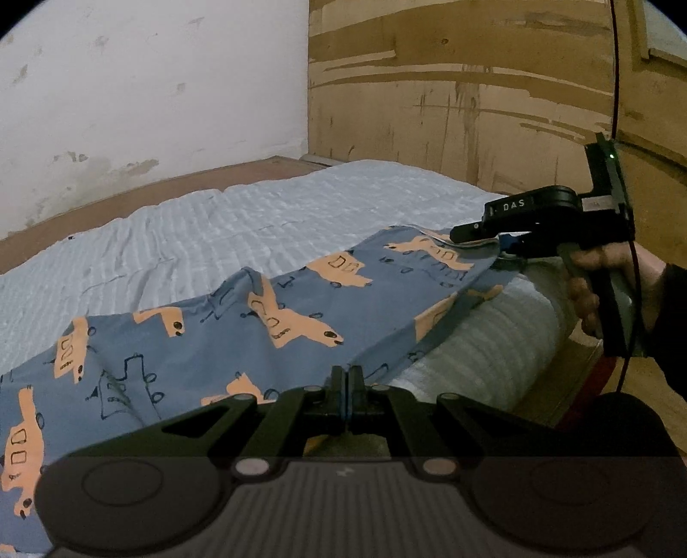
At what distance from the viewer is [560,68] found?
1.538ft

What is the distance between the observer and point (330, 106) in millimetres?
1230

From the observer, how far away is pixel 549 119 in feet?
1.827

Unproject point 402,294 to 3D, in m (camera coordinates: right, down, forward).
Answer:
(0.044, -0.002, 0.254)

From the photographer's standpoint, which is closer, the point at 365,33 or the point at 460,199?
the point at 460,199

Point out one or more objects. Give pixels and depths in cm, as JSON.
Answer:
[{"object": "pants", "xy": [240, 325], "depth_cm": 23.0}]

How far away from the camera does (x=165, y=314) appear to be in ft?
0.762

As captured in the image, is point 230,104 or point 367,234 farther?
point 230,104

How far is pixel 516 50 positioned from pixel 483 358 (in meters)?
0.811

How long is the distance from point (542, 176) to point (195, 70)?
1.376m

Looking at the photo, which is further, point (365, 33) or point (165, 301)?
point (365, 33)

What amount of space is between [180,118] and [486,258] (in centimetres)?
137.7

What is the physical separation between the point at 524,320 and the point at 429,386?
11.2cm

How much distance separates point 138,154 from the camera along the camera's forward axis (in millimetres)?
1047

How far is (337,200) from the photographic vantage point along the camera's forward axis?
0.524m

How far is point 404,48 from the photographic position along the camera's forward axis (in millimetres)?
805

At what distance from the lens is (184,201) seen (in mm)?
527

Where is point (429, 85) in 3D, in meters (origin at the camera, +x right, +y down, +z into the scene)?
(0.253, -0.650, 0.800)
